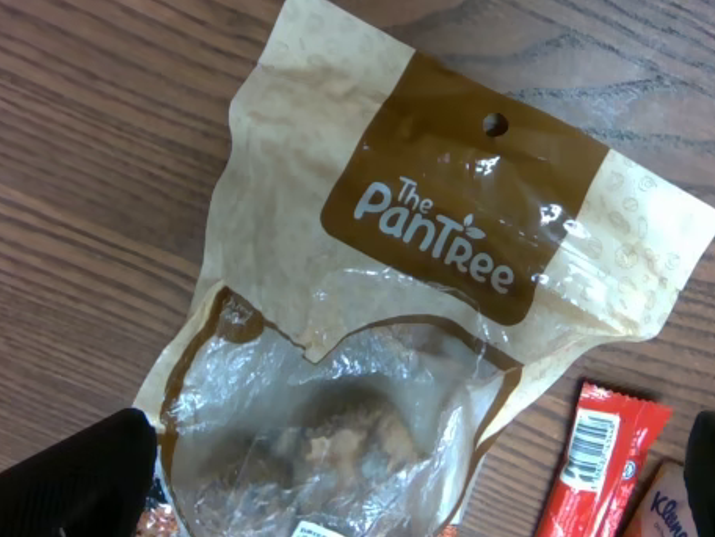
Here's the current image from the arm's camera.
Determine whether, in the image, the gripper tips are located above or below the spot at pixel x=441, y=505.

above

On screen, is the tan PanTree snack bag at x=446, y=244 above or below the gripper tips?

above

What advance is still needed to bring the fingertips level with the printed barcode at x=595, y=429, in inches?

2.8 in

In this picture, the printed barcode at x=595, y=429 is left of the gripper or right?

right

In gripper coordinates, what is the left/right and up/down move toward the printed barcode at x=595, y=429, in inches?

right 2.7 in; down 2.7 in

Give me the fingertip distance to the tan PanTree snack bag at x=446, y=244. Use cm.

7.1 cm

